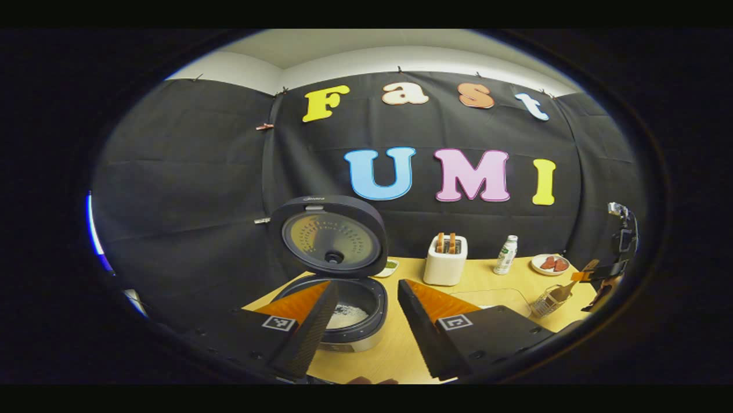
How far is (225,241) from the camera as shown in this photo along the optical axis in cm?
76.0

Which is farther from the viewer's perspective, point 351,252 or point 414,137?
point 414,137

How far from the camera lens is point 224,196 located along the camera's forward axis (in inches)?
30.42

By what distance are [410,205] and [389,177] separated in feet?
0.59

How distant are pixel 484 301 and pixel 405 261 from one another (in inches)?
18.04

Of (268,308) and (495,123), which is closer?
(268,308)

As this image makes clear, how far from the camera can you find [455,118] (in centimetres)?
68.9

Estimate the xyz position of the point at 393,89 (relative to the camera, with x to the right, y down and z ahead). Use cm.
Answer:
(13.4, -66.4, 74.3)

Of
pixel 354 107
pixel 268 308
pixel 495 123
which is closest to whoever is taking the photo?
pixel 268 308

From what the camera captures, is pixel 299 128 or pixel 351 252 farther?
pixel 299 128

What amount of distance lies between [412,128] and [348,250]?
2.260 ft

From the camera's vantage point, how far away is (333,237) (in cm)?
37.0

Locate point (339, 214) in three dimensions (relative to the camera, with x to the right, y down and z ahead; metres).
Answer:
(-0.045, 0.014, 0.303)

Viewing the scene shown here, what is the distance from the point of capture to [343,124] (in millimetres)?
864

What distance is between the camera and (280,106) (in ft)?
3.09

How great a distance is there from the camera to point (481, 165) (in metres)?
0.70

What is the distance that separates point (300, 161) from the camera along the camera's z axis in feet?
3.16

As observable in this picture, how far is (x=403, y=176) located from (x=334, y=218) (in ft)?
1.89

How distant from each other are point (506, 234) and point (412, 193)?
1.727 feet

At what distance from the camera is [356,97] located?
0.82m

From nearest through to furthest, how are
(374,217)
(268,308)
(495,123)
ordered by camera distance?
(268,308) → (374,217) → (495,123)

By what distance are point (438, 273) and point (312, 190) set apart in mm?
774

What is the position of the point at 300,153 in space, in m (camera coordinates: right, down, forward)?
(-0.368, -0.341, 0.956)
